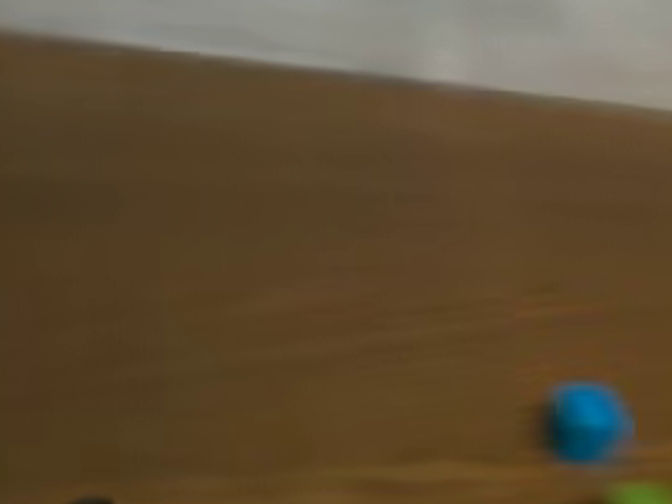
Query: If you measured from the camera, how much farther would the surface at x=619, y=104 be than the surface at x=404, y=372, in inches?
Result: 12.2 in.
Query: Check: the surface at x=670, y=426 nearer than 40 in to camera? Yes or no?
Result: Yes.
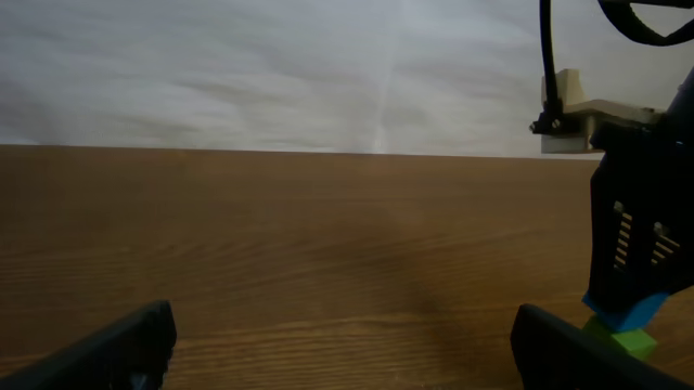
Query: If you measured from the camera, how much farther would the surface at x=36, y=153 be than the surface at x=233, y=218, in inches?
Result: 2.9 in.
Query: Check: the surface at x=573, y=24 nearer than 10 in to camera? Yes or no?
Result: No.
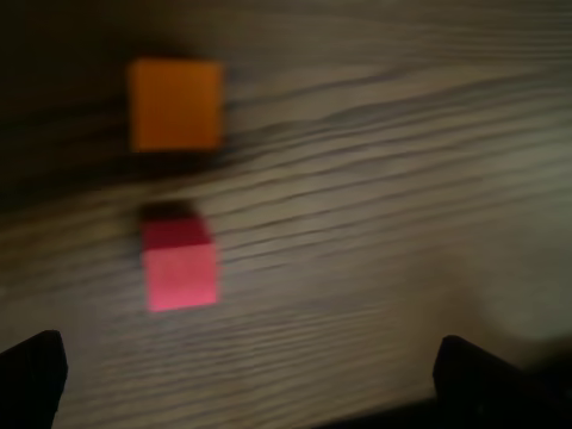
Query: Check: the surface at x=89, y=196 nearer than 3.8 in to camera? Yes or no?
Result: No.
